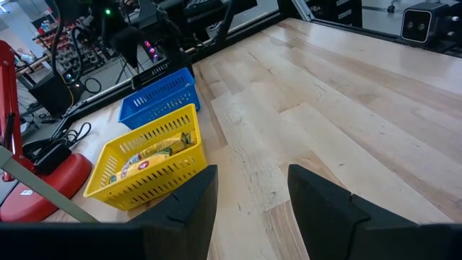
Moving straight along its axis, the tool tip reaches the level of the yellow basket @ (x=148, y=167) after 14.3 cm.
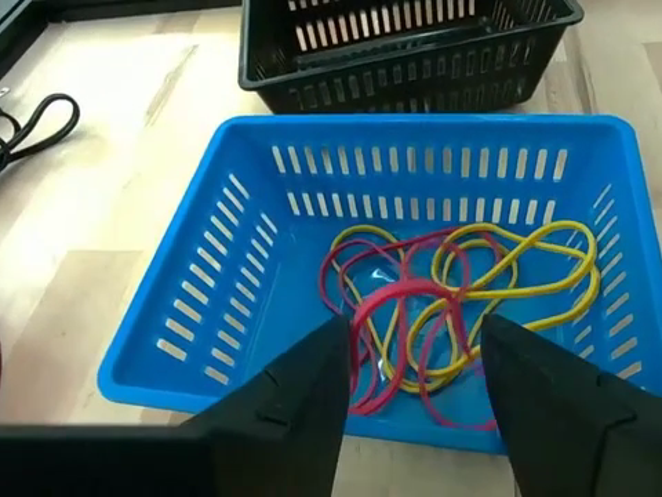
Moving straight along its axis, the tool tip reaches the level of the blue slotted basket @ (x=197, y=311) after 4.3 cm.
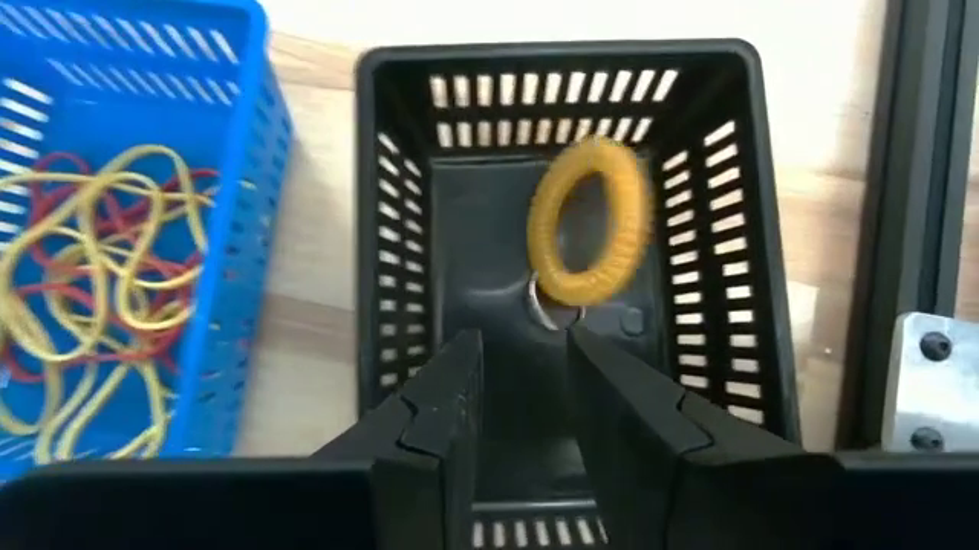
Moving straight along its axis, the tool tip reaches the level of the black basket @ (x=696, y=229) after 6.2 cm.
